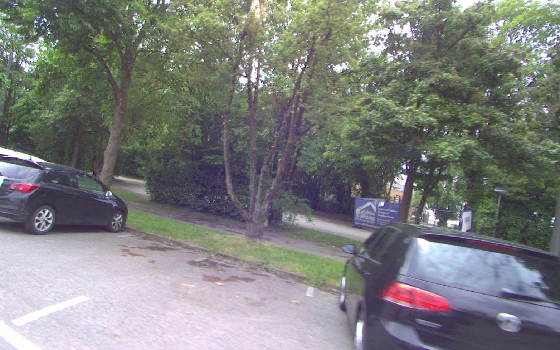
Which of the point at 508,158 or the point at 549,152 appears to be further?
the point at 508,158

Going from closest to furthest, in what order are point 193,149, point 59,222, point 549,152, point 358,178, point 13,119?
point 59,222
point 549,152
point 193,149
point 358,178
point 13,119

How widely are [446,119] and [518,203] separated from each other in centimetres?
1125

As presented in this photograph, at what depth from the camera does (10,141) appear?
31.4m

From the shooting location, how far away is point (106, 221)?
357 inches

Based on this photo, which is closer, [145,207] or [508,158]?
[508,158]

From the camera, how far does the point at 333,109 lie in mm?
9277

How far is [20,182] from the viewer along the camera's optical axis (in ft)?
22.2

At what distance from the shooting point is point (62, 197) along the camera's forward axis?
7478 millimetres

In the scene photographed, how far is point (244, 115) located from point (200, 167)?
12.7 ft

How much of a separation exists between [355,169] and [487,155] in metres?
15.9

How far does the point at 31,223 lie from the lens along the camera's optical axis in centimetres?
683

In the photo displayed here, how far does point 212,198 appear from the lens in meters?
17.0

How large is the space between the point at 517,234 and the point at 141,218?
1775 centimetres

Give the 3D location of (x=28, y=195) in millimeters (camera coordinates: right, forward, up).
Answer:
(-4977, 6752, -395)

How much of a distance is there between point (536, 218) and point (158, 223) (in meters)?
17.8

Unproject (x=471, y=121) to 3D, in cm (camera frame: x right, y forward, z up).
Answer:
(536, 1023, 144)

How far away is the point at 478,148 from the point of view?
404 inches

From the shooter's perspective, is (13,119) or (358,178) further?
(13,119)

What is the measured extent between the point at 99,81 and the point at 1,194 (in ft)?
21.7

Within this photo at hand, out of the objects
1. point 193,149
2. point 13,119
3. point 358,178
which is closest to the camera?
point 193,149

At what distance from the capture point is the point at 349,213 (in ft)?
107

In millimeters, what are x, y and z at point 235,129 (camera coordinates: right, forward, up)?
(-1965, 15619, 1921)
